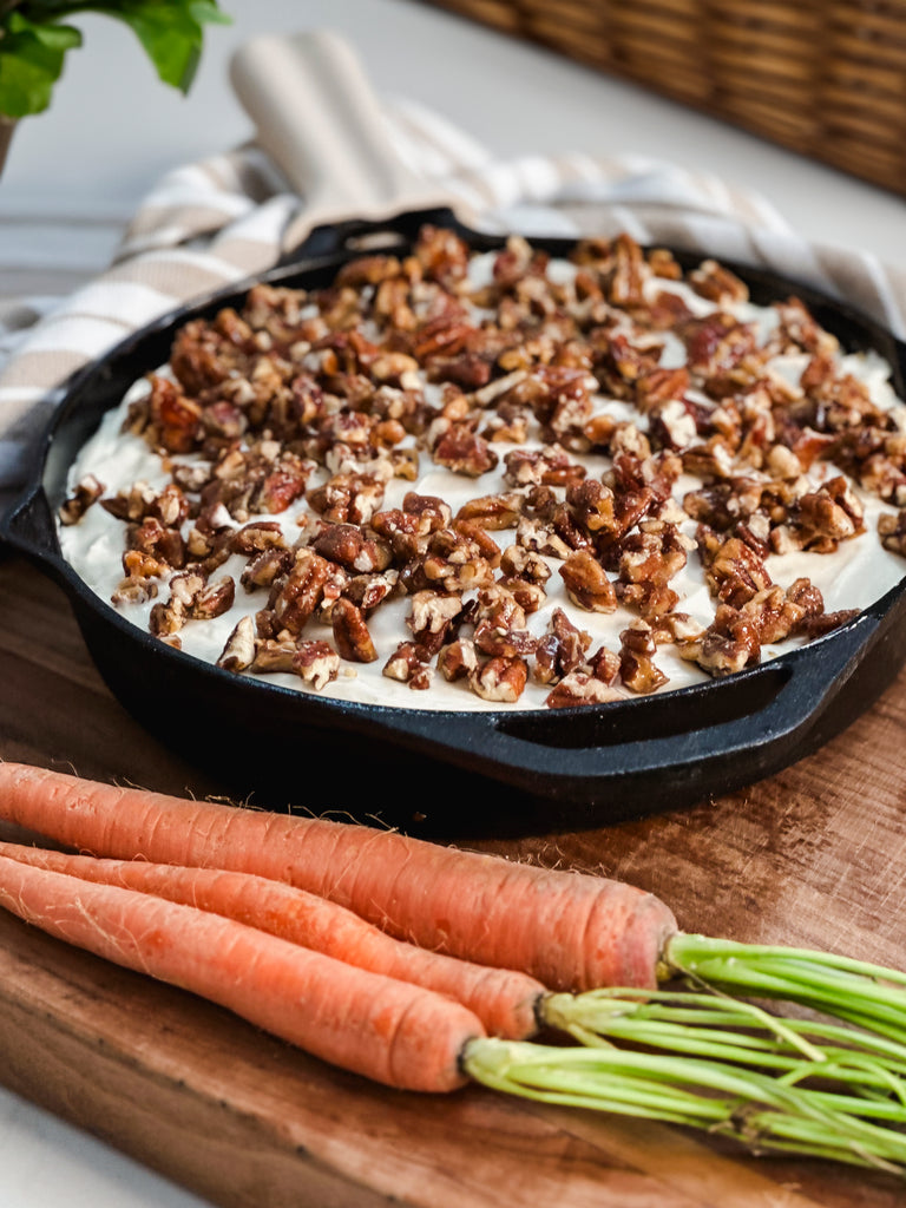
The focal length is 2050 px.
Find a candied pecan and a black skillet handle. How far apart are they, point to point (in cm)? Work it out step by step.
Candied pecan: at (301, 591), depth: about 59.4 cm
Black skillet handle: at (677, 743), depth: about 54.4 cm
Gap in the image plane: about 11.2 cm
Depth gap = 59.4 - 54.4 = 5.0 cm
Distance = sqrt(gap in the image plane^2 + depth gap^2) = sqrt(11.2^2 + 5.0^2) = 12.3 cm
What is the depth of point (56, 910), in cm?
55.8
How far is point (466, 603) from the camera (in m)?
0.60
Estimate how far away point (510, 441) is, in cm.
66.7
